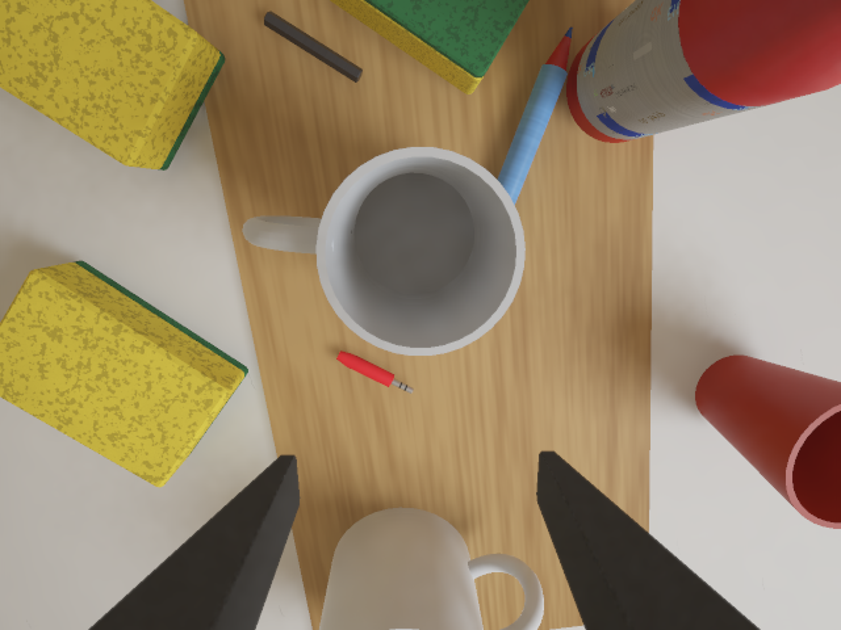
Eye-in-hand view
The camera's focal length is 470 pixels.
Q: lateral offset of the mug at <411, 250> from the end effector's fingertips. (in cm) left by 0.2 cm
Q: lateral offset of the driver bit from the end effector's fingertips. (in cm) left by 4.9 cm
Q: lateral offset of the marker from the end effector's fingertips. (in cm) right by 5.9 cm
